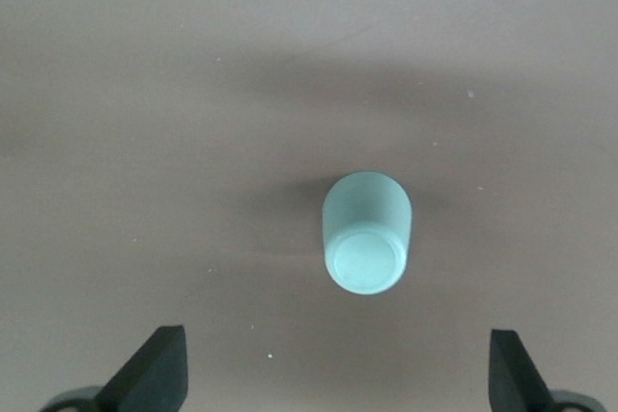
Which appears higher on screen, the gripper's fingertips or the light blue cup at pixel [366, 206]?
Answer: the light blue cup at pixel [366, 206]
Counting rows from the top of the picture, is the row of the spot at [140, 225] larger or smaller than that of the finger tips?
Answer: smaller
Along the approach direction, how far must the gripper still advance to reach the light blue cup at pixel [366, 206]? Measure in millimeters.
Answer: 212 mm
